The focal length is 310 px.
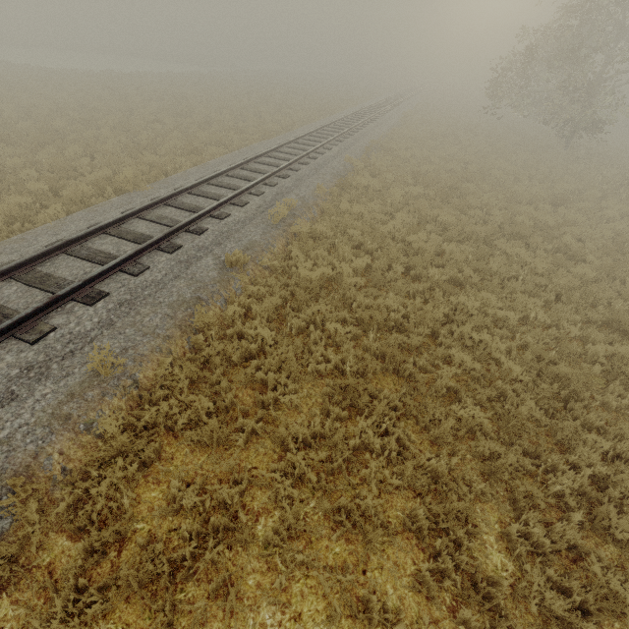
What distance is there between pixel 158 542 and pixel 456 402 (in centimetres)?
488

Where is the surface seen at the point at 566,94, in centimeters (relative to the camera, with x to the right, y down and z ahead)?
(1652, -1439, 2061)

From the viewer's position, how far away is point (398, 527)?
13.4 feet

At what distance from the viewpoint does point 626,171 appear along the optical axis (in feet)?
62.5

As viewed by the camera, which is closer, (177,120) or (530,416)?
(530,416)

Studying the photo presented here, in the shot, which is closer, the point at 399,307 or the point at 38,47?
the point at 399,307

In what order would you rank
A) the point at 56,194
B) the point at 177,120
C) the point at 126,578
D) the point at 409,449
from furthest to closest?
the point at 177,120 > the point at 56,194 > the point at 409,449 > the point at 126,578

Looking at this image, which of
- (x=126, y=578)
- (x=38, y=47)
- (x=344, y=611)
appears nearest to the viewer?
(x=126, y=578)

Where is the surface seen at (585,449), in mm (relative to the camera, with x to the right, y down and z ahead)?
(4153, 2073, 4824)

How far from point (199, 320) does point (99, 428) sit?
7.83 feet

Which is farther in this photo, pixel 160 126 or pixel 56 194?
pixel 160 126

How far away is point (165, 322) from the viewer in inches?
233

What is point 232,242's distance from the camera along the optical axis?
8367 millimetres

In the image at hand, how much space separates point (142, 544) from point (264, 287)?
539cm

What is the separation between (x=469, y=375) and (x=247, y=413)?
4194 millimetres

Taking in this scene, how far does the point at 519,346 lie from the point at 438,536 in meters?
4.66

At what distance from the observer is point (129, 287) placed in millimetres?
6328

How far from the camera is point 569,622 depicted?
11.3 ft

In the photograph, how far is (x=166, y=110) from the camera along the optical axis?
67.5 ft

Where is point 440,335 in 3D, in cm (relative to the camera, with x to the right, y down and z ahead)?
(269, 45, 669)

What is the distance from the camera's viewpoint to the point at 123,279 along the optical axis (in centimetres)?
650

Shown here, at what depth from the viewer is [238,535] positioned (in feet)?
11.7
